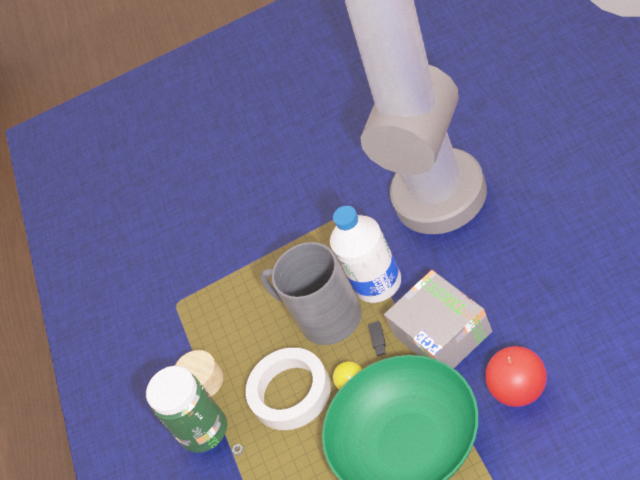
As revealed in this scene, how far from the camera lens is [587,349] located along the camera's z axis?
5.030ft

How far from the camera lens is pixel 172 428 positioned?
1569 millimetres

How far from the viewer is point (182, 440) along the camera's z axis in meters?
1.594

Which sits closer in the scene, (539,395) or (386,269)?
(539,395)

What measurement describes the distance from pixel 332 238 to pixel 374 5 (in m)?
0.337

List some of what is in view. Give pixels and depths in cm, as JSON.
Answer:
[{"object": "bowl", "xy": [401, 422], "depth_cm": 154.9}, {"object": "jar", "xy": [186, 409], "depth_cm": 154.4}]

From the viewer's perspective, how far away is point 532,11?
6.257 feet

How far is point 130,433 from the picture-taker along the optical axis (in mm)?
1676

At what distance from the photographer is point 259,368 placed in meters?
1.641

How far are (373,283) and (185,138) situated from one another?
0.494 metres

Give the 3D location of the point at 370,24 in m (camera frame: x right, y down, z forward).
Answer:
(0.058, -0.247, 1.434)

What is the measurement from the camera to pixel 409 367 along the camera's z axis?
5.111 ft

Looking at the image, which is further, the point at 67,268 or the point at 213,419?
the point at 67,268

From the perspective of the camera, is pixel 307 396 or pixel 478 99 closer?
pixel 307 396

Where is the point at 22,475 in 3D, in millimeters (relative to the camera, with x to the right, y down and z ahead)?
(-659, 521, 2772)

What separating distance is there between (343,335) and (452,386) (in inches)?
7.29

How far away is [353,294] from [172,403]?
28.2 centimetres

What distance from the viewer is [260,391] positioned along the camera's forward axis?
5.354 feet
